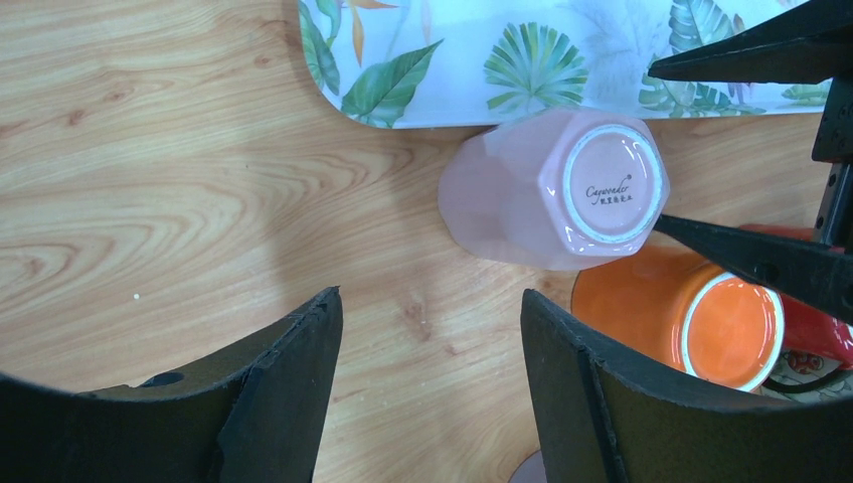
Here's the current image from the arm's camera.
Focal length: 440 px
Query: To move the orange mug at (659,299) to the centre of the picture, should it be slid left or right?
Options: right | left
Result: left
Query: If the camera rolled a half turn around its lens axis, which side of the image would the orange mug at (659,299) be on, right or left?
Options: left | right
Result: left
